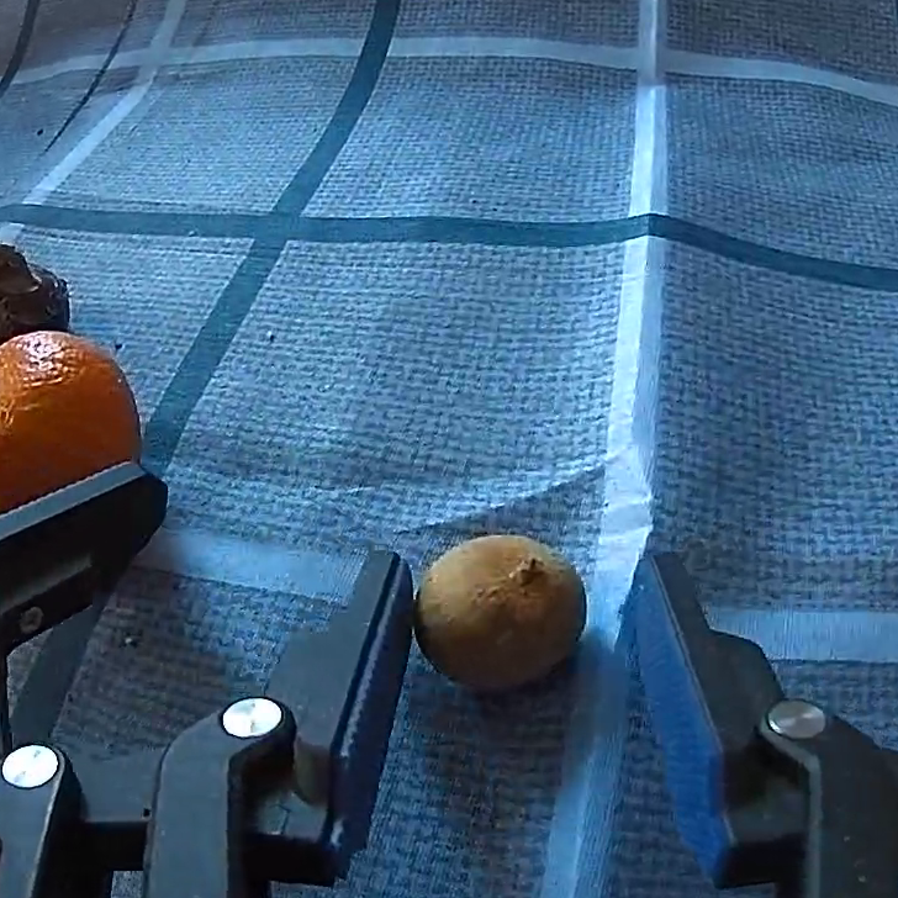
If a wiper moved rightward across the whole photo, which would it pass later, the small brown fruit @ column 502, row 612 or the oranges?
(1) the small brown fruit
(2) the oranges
1
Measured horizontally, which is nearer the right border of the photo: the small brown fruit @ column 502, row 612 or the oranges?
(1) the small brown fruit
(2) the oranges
1
